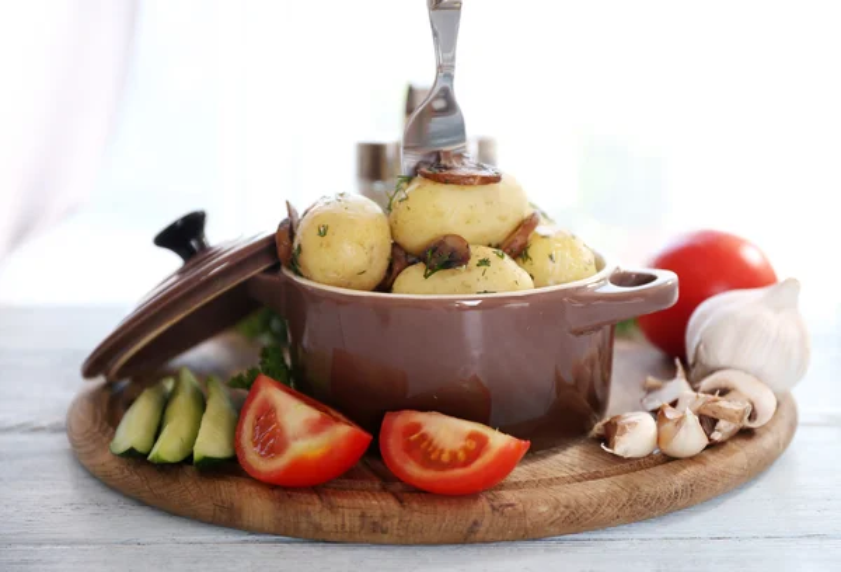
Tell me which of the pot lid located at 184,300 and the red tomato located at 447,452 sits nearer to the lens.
Pretty sure it's the red tomato.
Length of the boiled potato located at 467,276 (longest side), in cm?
That's around 5.5 centimeters.
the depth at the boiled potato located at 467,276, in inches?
Estimated at 23.2 inches.
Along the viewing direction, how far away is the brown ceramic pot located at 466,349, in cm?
Roughly 58.4 centimeters from the viewpoint.
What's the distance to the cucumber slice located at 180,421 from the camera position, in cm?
Its depth is about 60.2 centimeters.
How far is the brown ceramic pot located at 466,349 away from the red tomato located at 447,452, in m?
Best guess: 0.050 meters.
